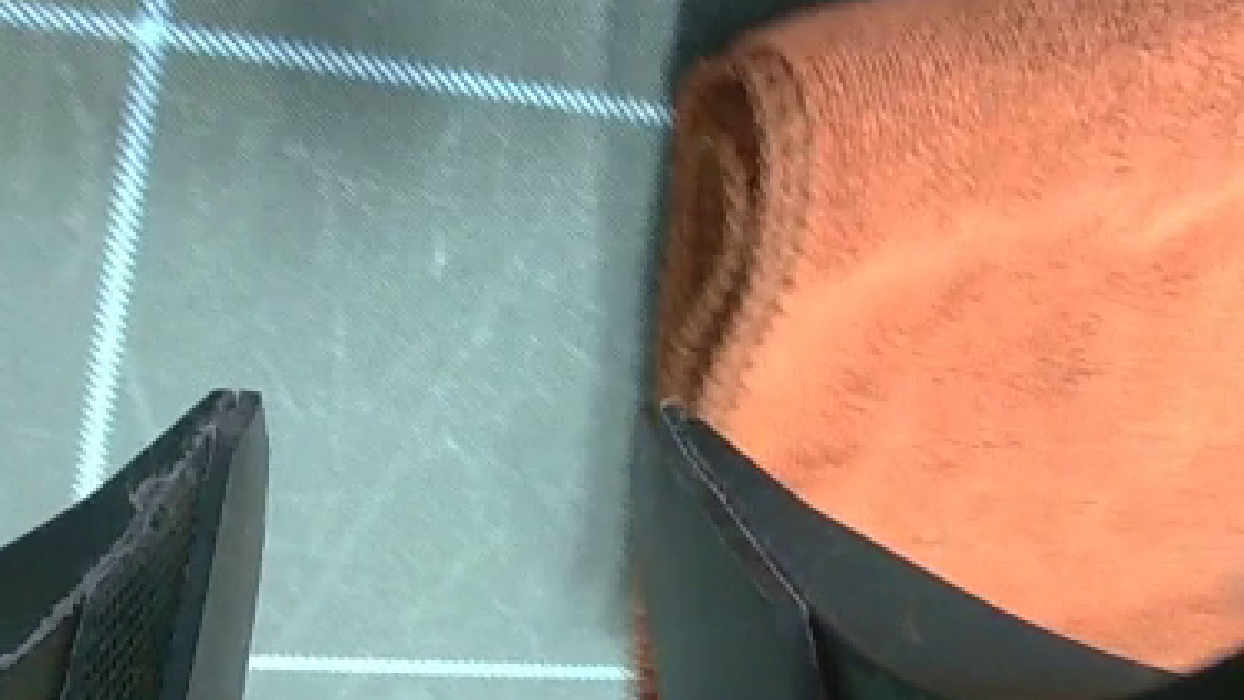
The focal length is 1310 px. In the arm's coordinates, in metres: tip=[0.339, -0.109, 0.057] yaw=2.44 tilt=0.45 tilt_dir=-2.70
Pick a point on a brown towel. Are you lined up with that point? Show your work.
Brown towel: at (1106, 277)
Where the gripper would land: (389, 261)
Error right in the picture ≈ 0.110 m
Error up in the picture ≈ -0.008 m
Picture right, in the arm's axes = (cos(yaw), sin(yaw)) = (cos(2.44), sin(2.44)) = (-0.764, 0.645)
Picture up, in the arm's axes = (-sin(yaw), cos(yaw)) = (-0.645, -0.764)
Move = error right * picture right + error up * picture up = 0.110 * (-0.764, 0.645) + (-0.008) * (-0.645, -0.764) = (-0.079, 0.077) m
New position = tip + move = (0.339, -0.109) + (-0.079, 0.077) = (0.260, -0.032) m
Distance to move = sqrt((-0.079)^2 + 0.077^2) = 0.110 m
Lined up (within 0.02 m)? 0.110 >= 0.02, so no
